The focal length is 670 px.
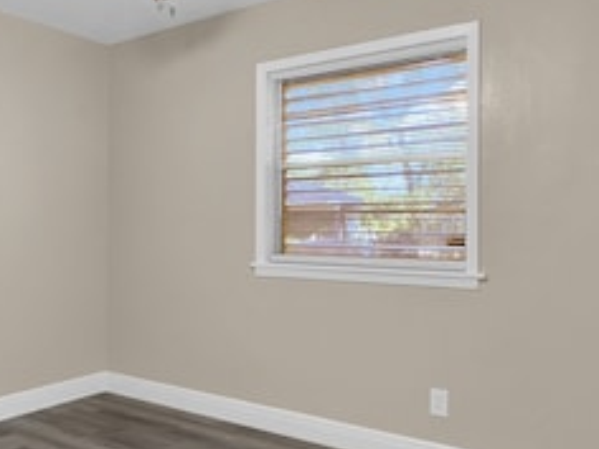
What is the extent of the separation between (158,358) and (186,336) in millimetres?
303

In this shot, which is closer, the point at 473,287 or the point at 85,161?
the point at 473,287

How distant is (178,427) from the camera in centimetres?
399

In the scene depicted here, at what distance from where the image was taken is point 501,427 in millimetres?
3355

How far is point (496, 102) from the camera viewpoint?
11.1 feet

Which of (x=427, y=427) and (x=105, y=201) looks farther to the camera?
(x=105, y=201)

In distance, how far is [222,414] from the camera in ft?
13.7

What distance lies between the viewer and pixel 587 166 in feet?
10.4

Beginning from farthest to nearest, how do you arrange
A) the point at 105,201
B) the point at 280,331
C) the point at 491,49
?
the point at 105,201
the point at 280,331
the point at 491,49

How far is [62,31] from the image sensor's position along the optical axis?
4.37 metres

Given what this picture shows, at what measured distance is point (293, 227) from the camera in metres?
4.09

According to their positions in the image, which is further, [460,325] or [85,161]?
[85,161]

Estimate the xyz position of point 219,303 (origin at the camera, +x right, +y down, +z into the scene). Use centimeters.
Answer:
(-53, 50, 423)

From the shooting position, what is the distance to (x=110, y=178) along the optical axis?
15.6ft

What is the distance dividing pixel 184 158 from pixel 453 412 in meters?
2.21

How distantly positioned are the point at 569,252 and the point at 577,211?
0.18 m

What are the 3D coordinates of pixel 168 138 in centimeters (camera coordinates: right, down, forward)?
(-90, -58, 444)

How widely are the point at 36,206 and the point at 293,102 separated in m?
1.79

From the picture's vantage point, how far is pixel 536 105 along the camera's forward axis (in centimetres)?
329

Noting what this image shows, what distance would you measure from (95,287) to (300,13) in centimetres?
233

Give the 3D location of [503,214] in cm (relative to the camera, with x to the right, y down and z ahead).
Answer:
(91, -5, 336)

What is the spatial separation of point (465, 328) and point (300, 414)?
108 centimetres

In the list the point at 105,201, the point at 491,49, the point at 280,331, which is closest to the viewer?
the point at 491,49
